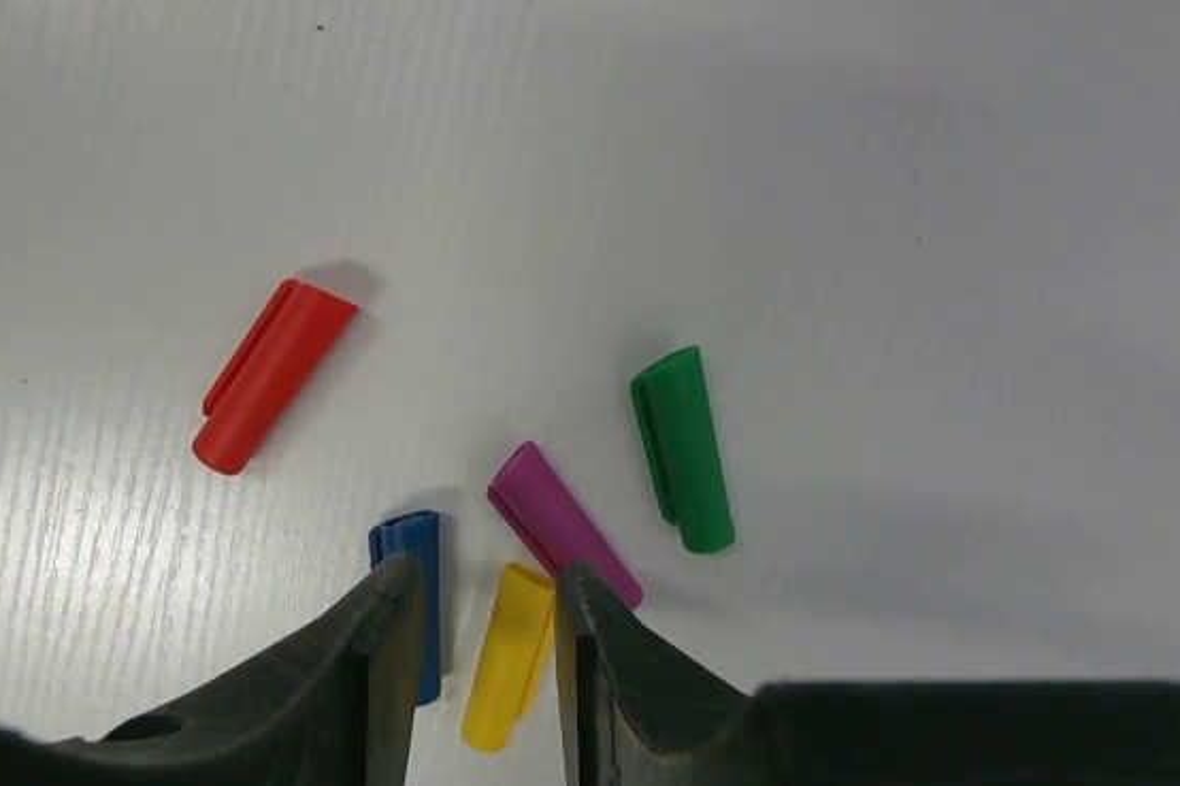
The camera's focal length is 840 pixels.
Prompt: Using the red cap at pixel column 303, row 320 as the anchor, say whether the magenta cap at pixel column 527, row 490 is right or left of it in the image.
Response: right

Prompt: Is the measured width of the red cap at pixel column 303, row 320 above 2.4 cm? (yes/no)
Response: No

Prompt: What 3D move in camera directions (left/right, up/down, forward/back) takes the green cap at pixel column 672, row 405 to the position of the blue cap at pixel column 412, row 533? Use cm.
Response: left: 5, down: 3, forward: 0

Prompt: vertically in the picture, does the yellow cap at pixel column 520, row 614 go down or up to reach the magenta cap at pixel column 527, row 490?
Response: up

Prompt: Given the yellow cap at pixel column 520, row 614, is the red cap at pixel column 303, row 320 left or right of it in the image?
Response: left

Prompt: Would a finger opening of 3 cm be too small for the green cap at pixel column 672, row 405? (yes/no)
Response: No

